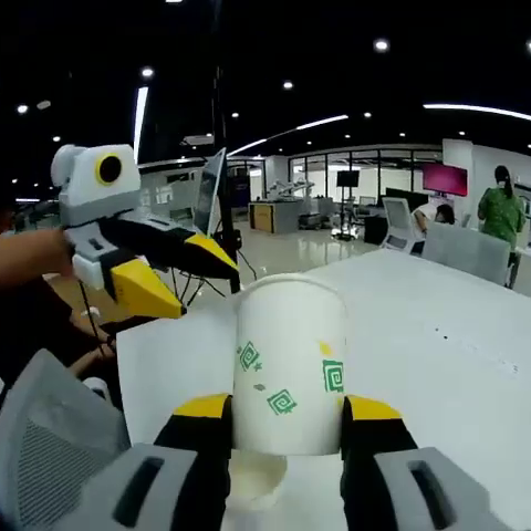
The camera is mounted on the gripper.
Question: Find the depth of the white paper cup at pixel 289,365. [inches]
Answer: roughly 3.6 in

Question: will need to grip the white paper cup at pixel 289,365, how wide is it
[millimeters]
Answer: roughly 51 mm

